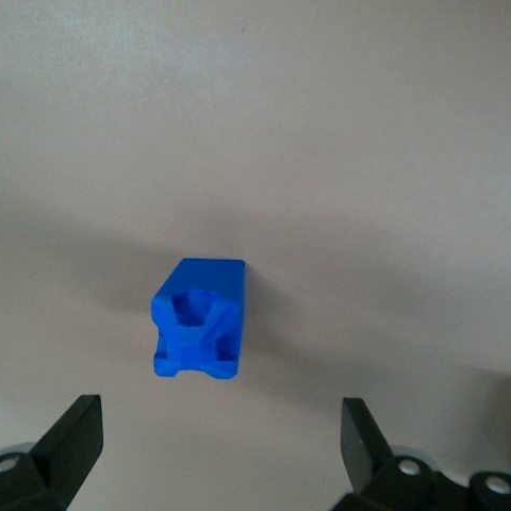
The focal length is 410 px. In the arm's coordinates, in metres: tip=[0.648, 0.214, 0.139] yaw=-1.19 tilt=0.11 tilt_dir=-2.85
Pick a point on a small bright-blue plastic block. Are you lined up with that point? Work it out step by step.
Small bright-blue plastic block: pixel (199, 303)
Where the gripper would land: (238, 328)
Gap right in the image ≈ -0.020 m
Gap up in the image ≈ 0.012 m
Image right, in the arm's axes = (cos(yaw), sin(yaw)) = (cos(-1.19), sin(-1.19)) = (0.372, -0.928)
Image up, in the arm's axes = (-sin(yaw), cos(yaw)) = (0.928, 0.372)
Move = gap right × image right + gap up × image up = -0.020 × (0.372, -0.928) + 0.012 × (0.928, 0.372) = (0.004, 0.023) m
Goal = tip + move = (0.648, 0.214) + (0.004, 0.023) = (0.652, 0.237) m
Distance to move = √(0.004² + 0.023²) = 0.023 m
Lined up (within 0.02 m)? 0.023 ≥ 0.02, so no
